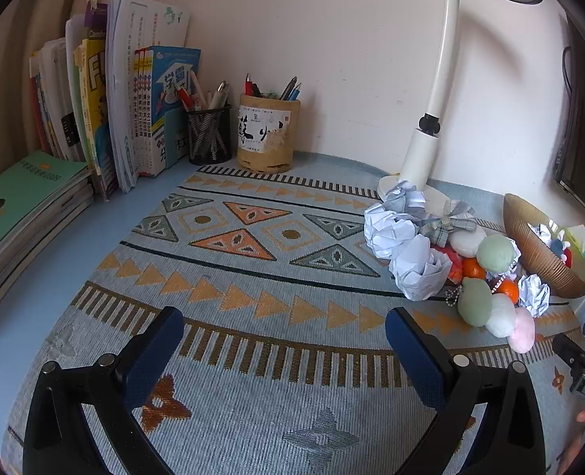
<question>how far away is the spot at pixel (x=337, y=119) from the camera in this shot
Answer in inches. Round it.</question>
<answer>15 inches</answer>
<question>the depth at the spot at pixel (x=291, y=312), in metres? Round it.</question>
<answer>0.18 metres</answer>
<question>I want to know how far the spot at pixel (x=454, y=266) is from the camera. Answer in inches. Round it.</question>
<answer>7 inches</answer>
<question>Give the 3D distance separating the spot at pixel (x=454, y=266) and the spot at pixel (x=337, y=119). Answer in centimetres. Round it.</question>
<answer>32 centimetres</answer>
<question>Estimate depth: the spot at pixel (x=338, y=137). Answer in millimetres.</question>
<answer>408 millimetres</answer>
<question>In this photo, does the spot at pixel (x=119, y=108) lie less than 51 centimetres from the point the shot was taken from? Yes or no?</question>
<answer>yes</answer>
